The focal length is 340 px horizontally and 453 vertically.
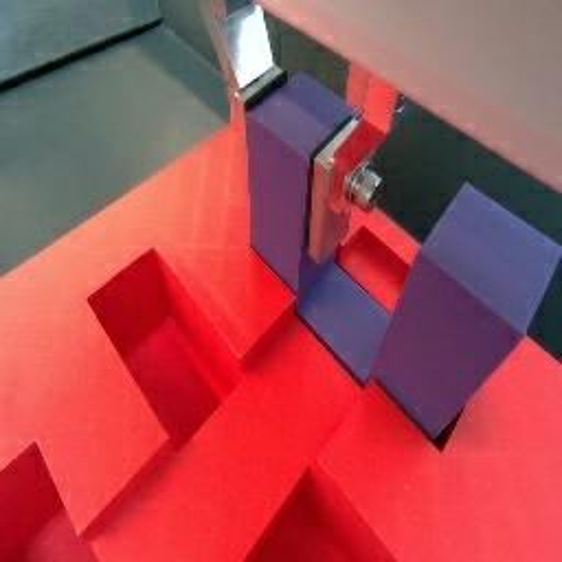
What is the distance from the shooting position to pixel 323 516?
5.70 inches

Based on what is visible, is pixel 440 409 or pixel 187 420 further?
pixel 187 420

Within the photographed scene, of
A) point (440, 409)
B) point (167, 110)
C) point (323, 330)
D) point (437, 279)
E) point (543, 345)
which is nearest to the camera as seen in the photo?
point (437, 279)

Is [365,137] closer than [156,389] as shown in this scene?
Yes

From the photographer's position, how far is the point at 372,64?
7.5 cm

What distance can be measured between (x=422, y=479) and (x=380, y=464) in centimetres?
1.5

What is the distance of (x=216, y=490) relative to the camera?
0.403 ft

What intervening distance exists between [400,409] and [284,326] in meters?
0.06

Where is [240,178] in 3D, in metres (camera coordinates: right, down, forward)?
(-0.019, -0.042, 0.187)

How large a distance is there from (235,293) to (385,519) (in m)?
0.09

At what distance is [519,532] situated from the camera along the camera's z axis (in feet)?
0.38

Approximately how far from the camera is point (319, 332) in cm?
15.7

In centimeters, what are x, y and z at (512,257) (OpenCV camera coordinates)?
(6.7, -0.5, 9.6)

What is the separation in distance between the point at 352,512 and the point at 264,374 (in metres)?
0.05

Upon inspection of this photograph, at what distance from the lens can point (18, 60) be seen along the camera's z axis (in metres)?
0.30

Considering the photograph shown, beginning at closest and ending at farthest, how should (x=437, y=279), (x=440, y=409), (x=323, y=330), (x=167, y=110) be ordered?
1. (x=437, y=279)
2. (x=440, y=409)
3. (x=323, y=330)
4. (x=167, y=110)

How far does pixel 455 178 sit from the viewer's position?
8.70 inches

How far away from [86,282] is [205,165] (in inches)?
3.04

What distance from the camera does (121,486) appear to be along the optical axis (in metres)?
0.11

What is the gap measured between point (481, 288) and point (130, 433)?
11.7cm

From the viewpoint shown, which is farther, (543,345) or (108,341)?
(543,345)

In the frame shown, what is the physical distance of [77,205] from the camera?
0.24 meters

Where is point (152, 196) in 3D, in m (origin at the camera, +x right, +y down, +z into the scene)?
(-0.063, -0.033, 0.177)
